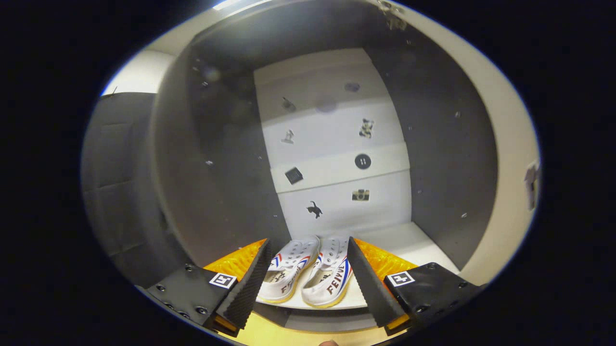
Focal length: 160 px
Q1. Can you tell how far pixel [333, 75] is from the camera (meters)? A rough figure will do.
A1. 0.33

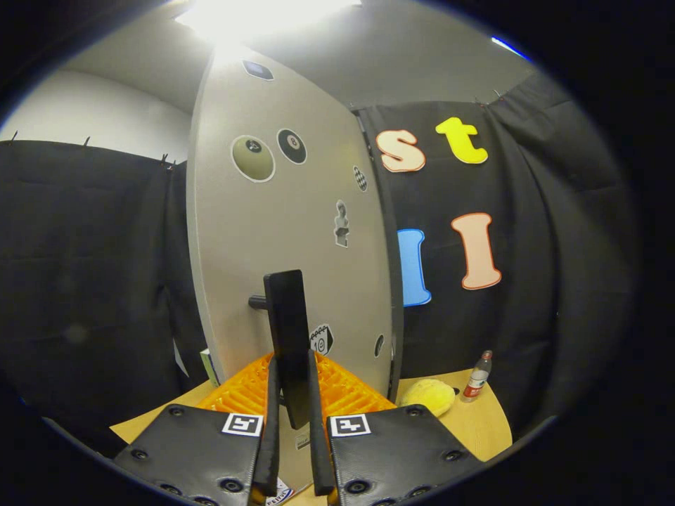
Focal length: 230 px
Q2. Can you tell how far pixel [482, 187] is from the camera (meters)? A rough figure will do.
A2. 0.66

